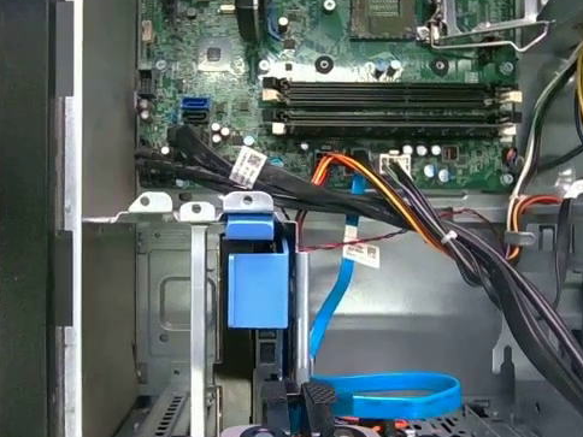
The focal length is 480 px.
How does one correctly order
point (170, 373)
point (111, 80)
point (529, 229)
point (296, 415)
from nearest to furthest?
point (296, 415) < point (111, 80) < point (529, 229) < point (170, 373)

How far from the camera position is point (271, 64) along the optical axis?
1.012 feet

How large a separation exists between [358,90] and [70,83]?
19.3 cm

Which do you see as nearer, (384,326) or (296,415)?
(296,415)

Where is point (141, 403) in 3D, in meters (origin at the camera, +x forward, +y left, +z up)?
(0.307, 0.098, -0.122)

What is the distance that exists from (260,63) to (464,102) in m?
0.131

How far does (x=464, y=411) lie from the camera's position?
0.322m

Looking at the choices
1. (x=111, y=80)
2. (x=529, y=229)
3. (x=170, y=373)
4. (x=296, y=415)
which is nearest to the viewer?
(x=296, y=415)

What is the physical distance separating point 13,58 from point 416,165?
0.768 ft

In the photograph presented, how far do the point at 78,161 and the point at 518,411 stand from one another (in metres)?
0.307

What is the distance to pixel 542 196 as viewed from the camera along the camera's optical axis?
28.6 cm

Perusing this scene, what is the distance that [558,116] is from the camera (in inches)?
12.86

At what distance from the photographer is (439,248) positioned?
0.263 meters

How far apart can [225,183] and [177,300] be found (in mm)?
108

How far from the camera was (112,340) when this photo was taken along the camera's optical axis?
10.07 inches

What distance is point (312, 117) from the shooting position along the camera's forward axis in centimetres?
29.7

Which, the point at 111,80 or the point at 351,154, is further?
the point at 351,154

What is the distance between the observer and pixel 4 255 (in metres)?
0.147

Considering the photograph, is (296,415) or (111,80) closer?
(296,415)

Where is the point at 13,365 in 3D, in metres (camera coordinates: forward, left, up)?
(0.147, 0.089, -0.047)

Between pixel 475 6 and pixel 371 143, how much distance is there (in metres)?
0.114

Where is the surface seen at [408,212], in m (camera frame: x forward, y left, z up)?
(0.257, -0.062, 0.003)

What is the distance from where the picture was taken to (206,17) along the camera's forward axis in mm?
307
